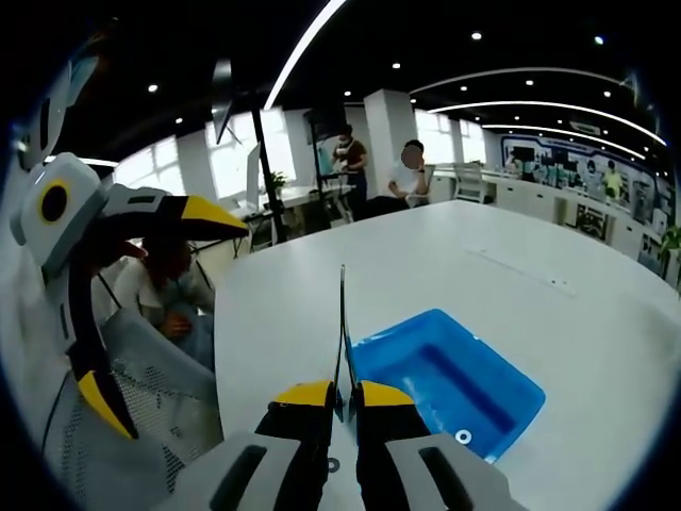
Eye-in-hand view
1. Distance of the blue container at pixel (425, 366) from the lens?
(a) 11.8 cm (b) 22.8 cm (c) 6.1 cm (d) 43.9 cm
b
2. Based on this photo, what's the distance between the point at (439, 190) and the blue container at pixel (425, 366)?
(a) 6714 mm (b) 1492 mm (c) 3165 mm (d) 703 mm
c
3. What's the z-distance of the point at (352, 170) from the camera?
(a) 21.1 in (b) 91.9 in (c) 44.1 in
b
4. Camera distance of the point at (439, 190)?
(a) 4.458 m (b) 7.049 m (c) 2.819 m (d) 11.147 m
c
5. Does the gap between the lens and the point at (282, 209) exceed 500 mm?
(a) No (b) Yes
b
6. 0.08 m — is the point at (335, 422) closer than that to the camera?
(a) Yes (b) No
b
